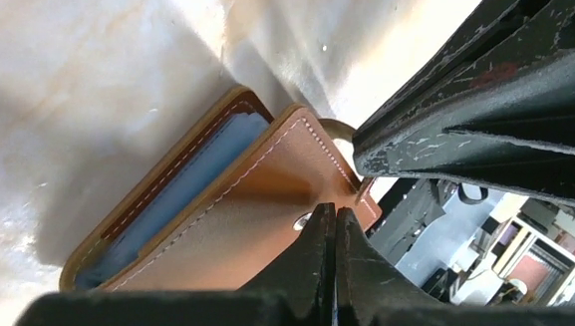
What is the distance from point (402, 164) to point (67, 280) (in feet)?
0.333

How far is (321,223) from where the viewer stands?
0.399 feet

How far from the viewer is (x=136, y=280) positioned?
11.7cm

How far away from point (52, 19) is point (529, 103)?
109 millimetres

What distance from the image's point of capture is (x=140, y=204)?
0.404 feet

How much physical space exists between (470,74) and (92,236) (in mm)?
108

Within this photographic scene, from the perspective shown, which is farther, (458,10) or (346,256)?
(458,10)

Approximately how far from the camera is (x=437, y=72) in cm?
11.5

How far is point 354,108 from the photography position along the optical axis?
185 mm

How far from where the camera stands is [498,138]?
0.370ft

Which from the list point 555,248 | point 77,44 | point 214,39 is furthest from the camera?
point 555,248

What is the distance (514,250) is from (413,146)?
3357mm

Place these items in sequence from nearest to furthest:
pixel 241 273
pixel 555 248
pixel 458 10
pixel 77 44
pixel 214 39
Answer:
pixel 77 44 < pixel 214 39 < pixel 241 273 < pixel 458 10 < pixel 555 248

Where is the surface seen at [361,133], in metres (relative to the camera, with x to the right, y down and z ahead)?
(0.024, -0.010, 0.139)

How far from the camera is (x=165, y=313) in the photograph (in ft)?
0.109

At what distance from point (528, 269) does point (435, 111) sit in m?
3.478

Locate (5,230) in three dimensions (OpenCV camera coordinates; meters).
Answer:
(-0.063, 0.015, 0.104)

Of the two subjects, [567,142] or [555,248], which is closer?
[567,142]

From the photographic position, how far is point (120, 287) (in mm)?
115

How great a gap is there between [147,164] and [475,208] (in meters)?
0.551

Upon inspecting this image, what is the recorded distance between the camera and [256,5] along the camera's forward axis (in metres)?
0.115

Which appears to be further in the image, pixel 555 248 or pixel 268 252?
pixel 555 248

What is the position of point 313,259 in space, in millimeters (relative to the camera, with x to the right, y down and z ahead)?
(6, 21, 95)
